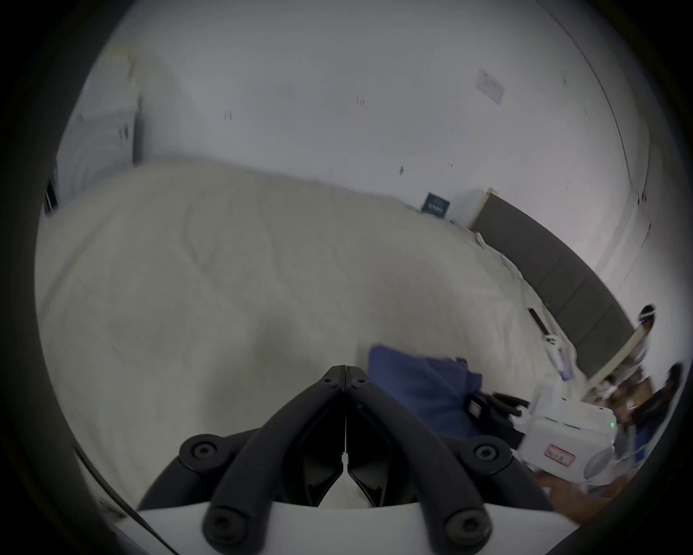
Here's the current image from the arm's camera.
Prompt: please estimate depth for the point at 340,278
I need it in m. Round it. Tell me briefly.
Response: The camera is separated from the point at 340,278 by 0.37 m.

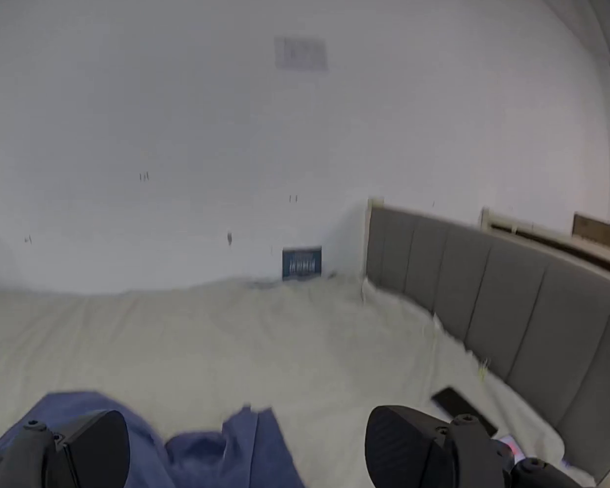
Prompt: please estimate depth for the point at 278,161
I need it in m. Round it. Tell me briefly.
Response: The camera is separated from the point at 278,161 by 1.14 m.

